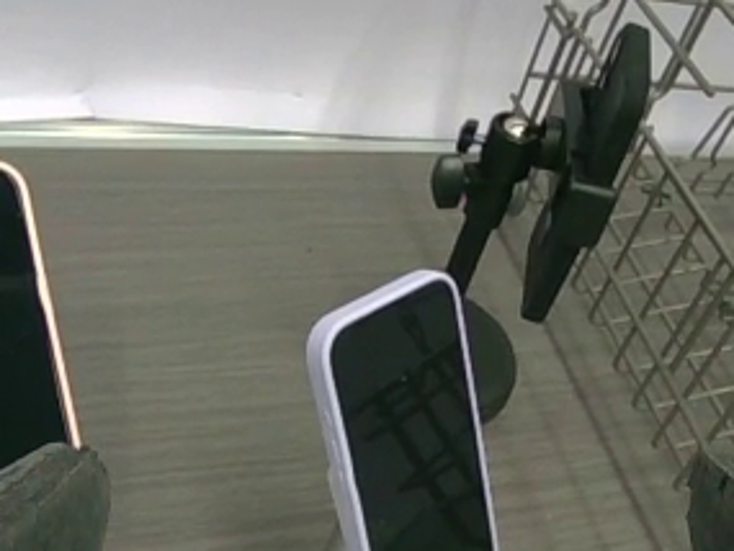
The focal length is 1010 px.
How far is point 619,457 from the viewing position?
1.948 ft

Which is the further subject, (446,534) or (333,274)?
(333,274)

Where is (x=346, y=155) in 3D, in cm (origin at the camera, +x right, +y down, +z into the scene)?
(-1.5, -8.8, 76.0)

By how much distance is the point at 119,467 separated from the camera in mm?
521

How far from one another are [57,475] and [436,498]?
0.30m

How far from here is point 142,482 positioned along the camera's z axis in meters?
0.52

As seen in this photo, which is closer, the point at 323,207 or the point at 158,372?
the point at 158,372

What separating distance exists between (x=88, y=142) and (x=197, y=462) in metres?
0.28

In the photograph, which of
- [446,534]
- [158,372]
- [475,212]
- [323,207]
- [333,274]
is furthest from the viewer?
[323,207]

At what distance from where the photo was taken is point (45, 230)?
0.64 m

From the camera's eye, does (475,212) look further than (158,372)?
No

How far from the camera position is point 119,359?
0.57 metres

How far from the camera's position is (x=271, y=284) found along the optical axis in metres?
0.64

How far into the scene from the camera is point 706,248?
767 millimetres

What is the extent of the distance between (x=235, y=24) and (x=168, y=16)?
4.6 cm

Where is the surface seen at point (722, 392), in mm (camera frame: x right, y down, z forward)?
(221, 73, 616)

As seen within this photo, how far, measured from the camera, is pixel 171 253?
2.117 feet

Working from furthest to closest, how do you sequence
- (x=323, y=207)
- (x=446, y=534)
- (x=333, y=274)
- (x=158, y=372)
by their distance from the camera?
(x=323, y=207) > (x=333, y=274) > (x=158, y=372) > (x=446, y=534)

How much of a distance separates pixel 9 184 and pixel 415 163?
15.90 inches

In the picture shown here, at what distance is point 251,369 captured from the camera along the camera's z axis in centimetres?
58.7

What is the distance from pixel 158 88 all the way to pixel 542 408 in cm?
36.0

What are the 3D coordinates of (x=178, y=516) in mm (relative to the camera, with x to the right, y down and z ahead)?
(-94, 121, 505)

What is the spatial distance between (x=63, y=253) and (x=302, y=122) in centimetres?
24.1
